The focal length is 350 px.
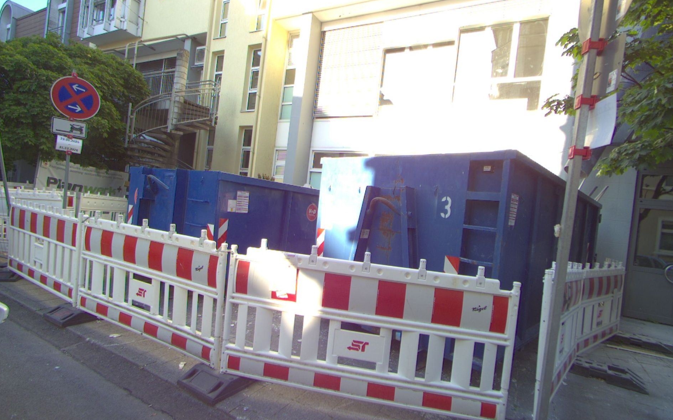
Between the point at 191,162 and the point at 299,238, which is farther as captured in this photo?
the point at 191,162

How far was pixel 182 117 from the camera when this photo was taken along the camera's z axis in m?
11.2

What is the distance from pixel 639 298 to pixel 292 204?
740 centimetres

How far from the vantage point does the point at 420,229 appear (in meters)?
3.58

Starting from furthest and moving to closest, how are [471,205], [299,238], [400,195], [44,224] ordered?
[299,238]
[44,224]
[400,195]
[471,205]

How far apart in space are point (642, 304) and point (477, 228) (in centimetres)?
658

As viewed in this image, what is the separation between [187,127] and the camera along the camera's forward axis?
35.4 feet

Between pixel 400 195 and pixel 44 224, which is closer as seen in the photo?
pixel 400 195

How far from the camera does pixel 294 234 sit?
5761mm

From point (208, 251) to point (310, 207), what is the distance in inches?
80.0

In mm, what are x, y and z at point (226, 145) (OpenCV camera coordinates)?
(-4102, -2308, 13131)

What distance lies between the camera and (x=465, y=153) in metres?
9.82

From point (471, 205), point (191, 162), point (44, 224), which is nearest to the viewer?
point (471, 205)

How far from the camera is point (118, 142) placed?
10.7 meters

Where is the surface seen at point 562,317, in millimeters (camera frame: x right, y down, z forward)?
(3308, 1519, 5076)

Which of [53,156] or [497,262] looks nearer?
[497,262]

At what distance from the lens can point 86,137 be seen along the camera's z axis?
545 centimetres

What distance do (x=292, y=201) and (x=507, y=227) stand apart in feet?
11.2

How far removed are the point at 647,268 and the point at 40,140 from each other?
14.0m

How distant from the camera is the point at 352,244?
4170 millimetres

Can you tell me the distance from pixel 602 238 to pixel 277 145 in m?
10.1

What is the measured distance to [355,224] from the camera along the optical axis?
13.7ft

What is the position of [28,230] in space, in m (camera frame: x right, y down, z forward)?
(-4.01, 0.27, 4.57)
